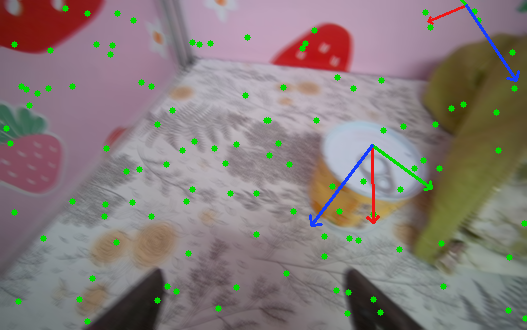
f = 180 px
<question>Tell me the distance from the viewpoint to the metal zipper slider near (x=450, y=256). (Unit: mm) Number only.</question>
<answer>148</answer>
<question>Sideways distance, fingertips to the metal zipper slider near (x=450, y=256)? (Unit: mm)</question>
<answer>right: 158</answer>
